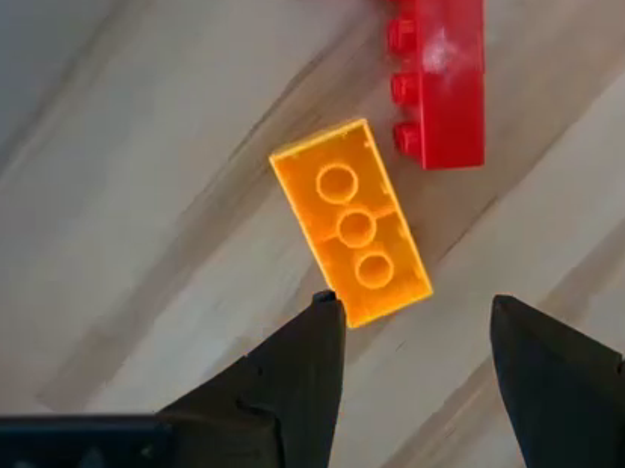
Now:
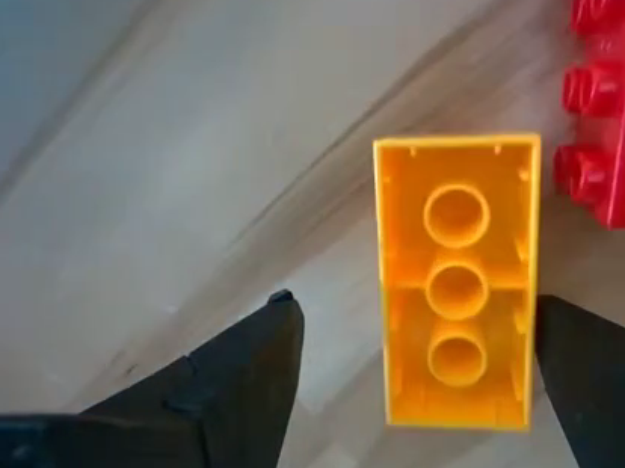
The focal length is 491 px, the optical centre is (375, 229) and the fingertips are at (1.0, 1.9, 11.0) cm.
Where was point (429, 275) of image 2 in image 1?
[336, 226]
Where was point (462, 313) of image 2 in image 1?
[365, 240]
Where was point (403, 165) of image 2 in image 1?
[292, 166]
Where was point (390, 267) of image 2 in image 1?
[311, 231]
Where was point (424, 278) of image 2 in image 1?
[334, 229]
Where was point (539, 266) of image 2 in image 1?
[397, 195]
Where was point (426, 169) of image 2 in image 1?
[308, 163]
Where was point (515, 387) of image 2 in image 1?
[415, 270]
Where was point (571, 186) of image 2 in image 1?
[402, 147]
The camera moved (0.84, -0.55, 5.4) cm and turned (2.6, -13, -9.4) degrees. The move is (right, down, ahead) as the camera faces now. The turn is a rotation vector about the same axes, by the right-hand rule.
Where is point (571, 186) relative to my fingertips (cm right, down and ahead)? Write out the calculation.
In image 1: (402, 147)
Lens distortion: small
With the camera's turn undone = (402, 147) rotated by (-2.6, 13, 9.4) degrees = (528, 182)
Disparity in x = 528 - 571 = -43 px
Pixels from centre = 528 - 375 = 153 px
Depth = (focal length * move right - pixels from centre * move ahead) / disparity = (491 * 0.84 - 153 * 5.4) / (-43) = (412.44 - 826.2) / (-43) = -413.76 / (-43) = 9.6 cm
Right of the camera = (x - centre x) * depth / focal length = (571 - 375) * 9.6 / 491 = 3.8 cm
Down from the camera = (y - centre y) * depth / focal length = (186 - 229) * 9.6 / 491 = -0.8 cm
From the fingertips = (right, down, depth) - fingertips = (3.8, -0.8, 9.6) - (1.0, 1.9, 11.0) = (2.8, -2.7, -1.4) cm
Would the fingertips close on that exact spot? no
